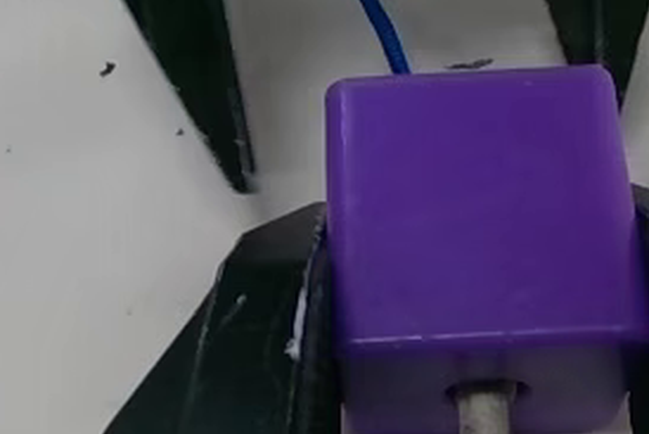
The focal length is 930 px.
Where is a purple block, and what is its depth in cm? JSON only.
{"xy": [482, 217], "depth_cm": 8.2}
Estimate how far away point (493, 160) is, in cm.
8.5
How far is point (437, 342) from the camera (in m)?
0.077
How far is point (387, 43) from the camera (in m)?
0.122
